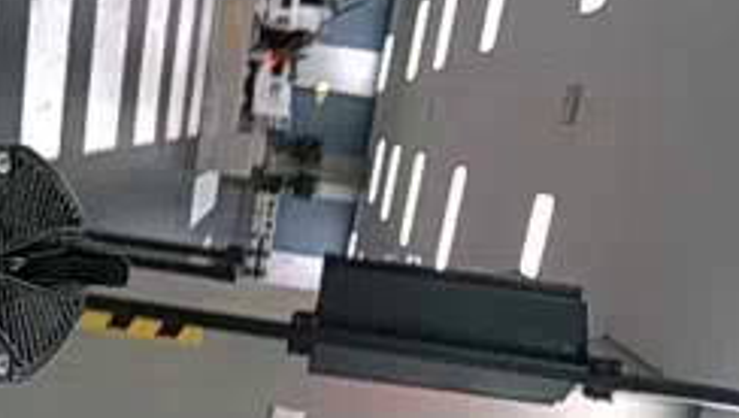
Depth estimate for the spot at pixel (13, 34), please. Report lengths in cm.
Estimated at 209.6 centimeters.

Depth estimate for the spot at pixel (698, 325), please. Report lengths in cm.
Estimated at 264.7 centimeters.

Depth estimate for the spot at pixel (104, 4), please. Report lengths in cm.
Estimated at 292.1 centimeters.

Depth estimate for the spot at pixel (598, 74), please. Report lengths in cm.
Estimated at 395.2 centimeters.

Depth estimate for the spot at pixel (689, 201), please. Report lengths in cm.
Estimated at 287.1 centimeters.

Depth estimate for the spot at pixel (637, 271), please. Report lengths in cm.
Estimated at 314.7 centimeters.

